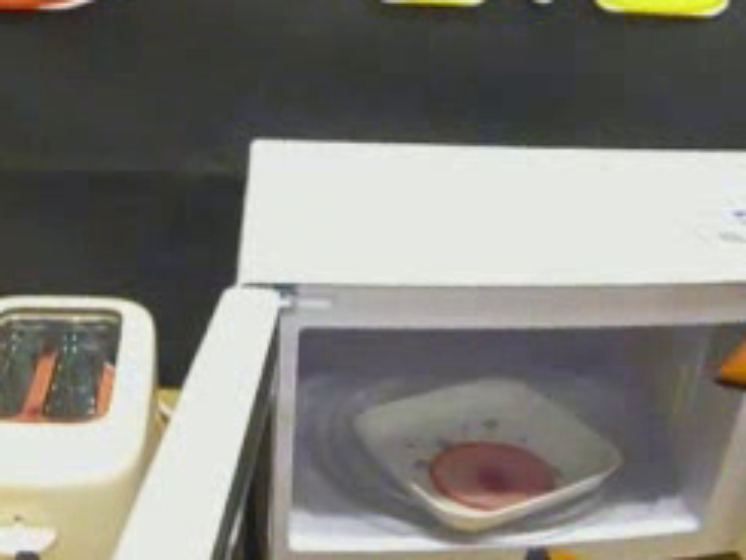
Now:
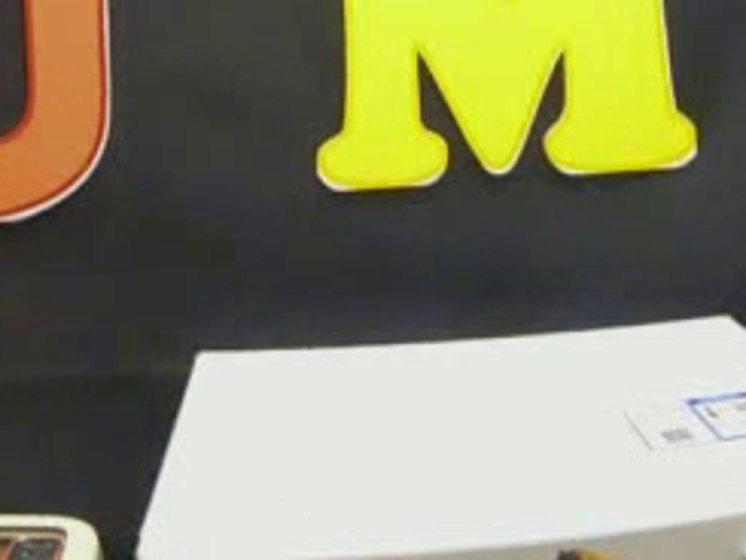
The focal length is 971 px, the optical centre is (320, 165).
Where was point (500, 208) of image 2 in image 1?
[541, 35]
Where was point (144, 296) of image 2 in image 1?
[188, 92]
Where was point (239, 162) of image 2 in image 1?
out of view
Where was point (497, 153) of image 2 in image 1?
out of view
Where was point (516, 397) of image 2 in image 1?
[569, 191]
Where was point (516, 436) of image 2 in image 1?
[577, 219]
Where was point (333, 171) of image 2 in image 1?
out of view
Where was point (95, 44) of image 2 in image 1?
out of view
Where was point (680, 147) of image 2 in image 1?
out of view
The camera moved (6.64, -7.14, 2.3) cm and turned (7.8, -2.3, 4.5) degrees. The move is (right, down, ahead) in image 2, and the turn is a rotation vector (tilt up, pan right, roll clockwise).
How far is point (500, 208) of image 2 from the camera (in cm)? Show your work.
Same point in image 1: (541, 35)
Lens distortion: too large to triangulate
Depth ≈ 82.8 cm
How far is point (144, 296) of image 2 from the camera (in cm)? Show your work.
Same point in image 1: (188, 92)
Lens distortion: too large to triangulate
Depth ≈ 79.3 cm
